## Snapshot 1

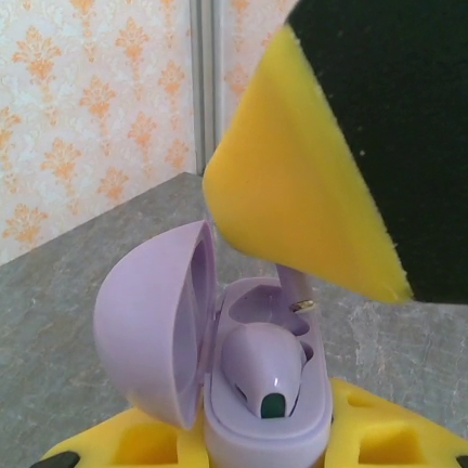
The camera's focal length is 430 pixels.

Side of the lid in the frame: left.
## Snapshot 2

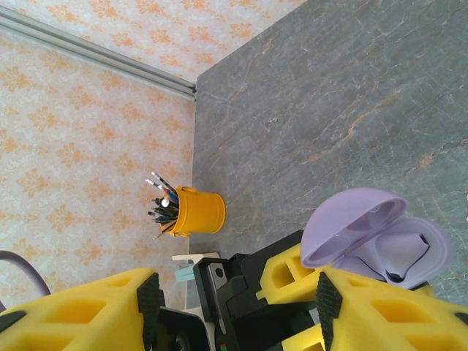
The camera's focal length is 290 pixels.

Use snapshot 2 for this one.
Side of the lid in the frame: right.
